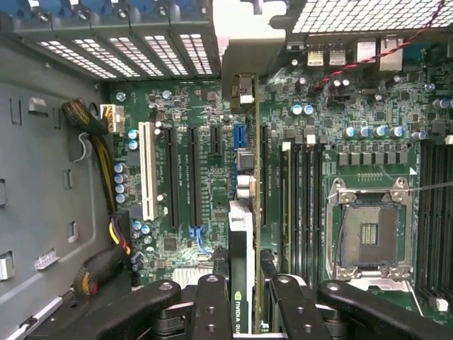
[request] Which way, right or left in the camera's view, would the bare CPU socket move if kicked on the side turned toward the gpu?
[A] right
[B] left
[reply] [A]
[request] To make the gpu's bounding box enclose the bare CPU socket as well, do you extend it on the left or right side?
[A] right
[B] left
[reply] [A]
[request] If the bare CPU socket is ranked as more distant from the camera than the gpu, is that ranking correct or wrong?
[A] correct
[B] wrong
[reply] [A]
